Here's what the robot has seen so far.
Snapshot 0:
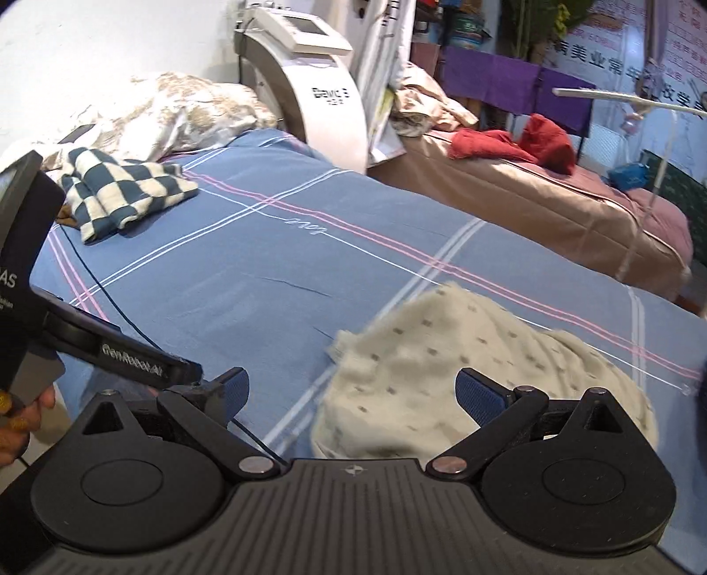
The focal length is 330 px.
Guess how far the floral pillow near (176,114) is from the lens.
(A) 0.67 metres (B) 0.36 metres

(A)

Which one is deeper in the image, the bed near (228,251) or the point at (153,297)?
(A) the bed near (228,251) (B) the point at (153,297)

(A)

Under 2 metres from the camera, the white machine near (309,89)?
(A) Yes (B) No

(A)

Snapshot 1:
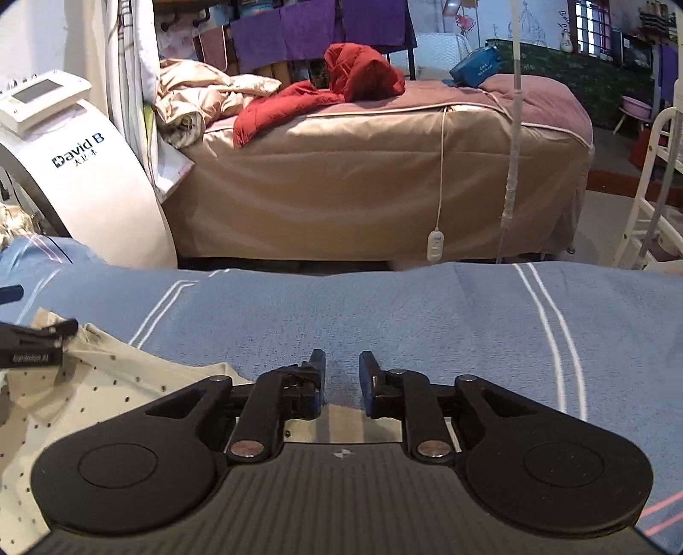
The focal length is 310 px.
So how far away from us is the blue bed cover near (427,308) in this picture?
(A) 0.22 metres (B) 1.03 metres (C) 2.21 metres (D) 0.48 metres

(A)

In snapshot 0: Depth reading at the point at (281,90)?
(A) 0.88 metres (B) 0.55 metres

(A)

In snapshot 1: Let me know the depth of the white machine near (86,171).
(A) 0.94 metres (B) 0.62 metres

(B)

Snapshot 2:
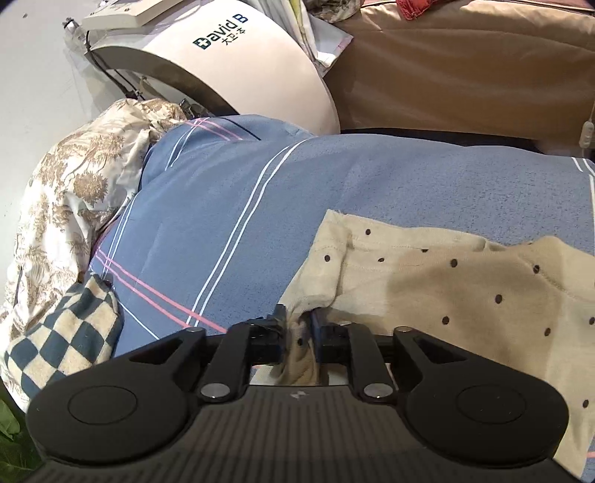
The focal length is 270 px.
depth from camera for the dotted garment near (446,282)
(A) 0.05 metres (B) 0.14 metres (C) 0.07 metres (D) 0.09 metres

(B)

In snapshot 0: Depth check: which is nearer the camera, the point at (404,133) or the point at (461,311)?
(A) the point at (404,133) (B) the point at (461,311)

(B)

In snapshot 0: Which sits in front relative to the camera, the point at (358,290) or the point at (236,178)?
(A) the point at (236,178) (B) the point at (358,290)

(B)

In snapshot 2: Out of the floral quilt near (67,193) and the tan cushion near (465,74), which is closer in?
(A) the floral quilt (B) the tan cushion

(A)

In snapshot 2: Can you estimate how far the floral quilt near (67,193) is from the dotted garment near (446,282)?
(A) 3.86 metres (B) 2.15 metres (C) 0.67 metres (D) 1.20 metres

(C)

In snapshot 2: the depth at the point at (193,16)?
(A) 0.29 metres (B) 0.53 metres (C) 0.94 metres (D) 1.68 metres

(B)

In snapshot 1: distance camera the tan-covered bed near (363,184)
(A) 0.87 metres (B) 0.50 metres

(A)

